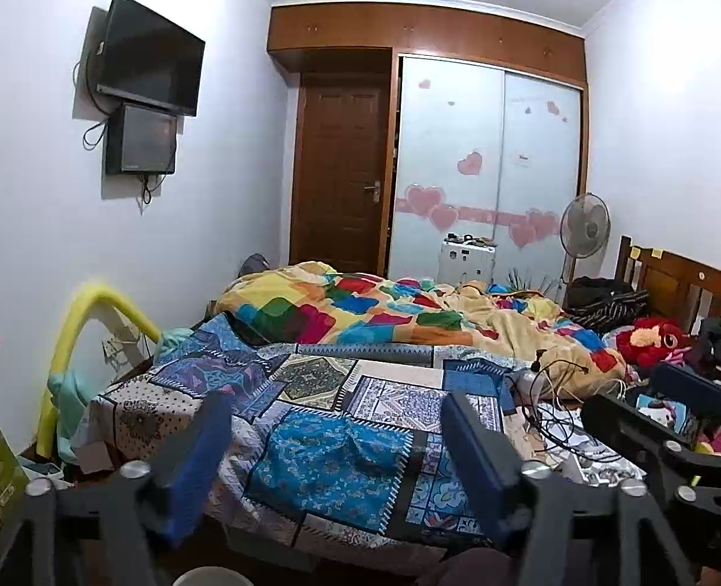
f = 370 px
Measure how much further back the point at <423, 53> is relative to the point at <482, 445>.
2.06 metres behind.
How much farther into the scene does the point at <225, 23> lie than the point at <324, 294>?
Roughly 0.36 metres farther from the camera.
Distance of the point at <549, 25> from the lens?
Its depth is about 1.95 metres.
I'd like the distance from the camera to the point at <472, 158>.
Close to 2.36 metres.
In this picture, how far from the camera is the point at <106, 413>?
Depth: 0.55 metres.
